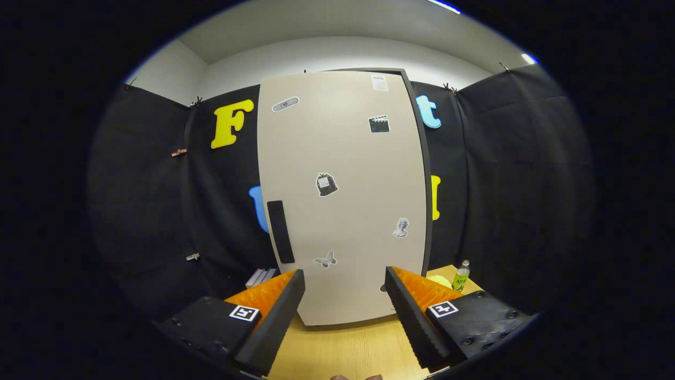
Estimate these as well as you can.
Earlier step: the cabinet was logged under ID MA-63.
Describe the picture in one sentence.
A gripper with black and orange jaws faces a tall cream panel with stickers on it, set against black curtains.
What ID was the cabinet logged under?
MA-63
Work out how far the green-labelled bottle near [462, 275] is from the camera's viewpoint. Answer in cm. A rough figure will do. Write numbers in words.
fifty-three centimetres
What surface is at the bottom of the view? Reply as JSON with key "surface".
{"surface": "light wooden surface"}
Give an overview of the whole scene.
A wide-angle view shows a tall pale panel with a dark handle and several stickers, standing above a light wooden surface. Black fabric with yellow and blue letters hangs behind it, and a small bottle stands to the right. Two gripper jaws with square markers reach in from the bottom.
